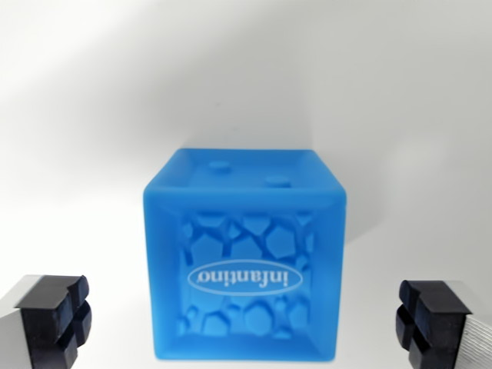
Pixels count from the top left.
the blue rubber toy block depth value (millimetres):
108
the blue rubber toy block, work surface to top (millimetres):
52
